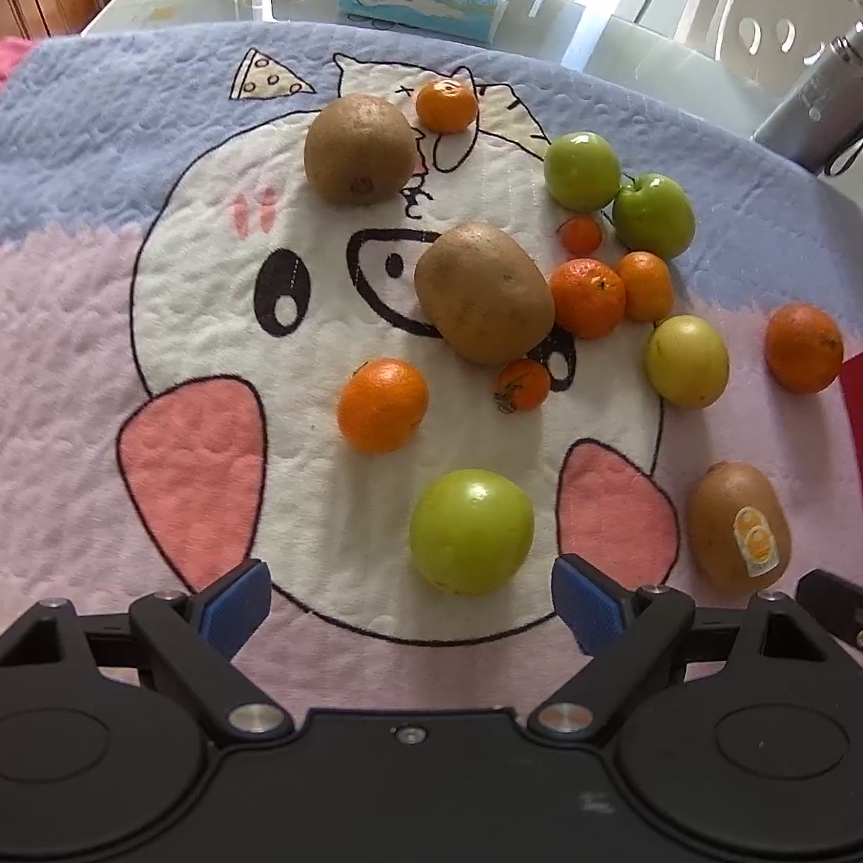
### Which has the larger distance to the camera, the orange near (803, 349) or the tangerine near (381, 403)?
My answer is the orange.

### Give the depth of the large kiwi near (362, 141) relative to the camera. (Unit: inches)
The large kiwi near (362, 141) sits about 8.9 inches away.

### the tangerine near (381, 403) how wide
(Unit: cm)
Close to 3.3 centimeters.

